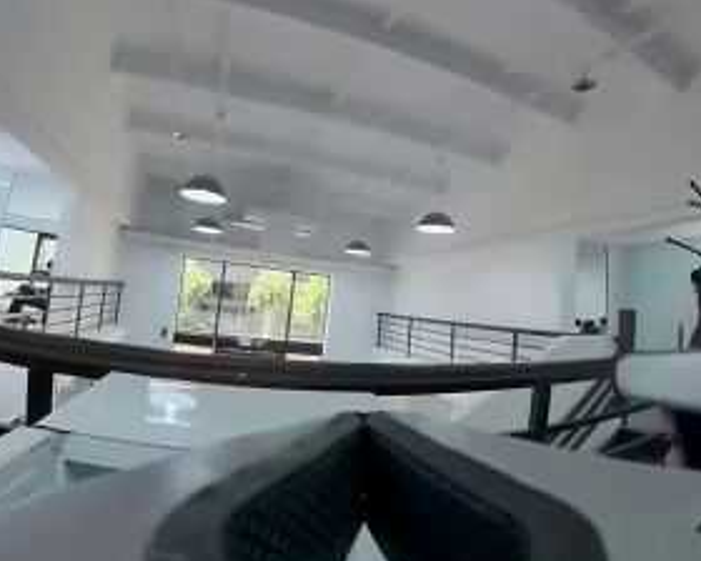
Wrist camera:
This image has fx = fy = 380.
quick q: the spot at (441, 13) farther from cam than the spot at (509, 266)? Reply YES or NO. NO
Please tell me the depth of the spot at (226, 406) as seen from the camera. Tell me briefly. Somewhere near 0.52 m.
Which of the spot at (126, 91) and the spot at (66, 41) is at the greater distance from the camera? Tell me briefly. It's the spot at (126, 91).
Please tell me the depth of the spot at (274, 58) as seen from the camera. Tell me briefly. 3.82 m from the camera.
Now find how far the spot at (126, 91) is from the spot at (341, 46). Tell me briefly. Straight line: 2.91 m.
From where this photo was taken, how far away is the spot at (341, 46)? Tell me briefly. Around 3.55 m.
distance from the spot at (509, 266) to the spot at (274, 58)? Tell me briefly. That's roughly 4.43 m.
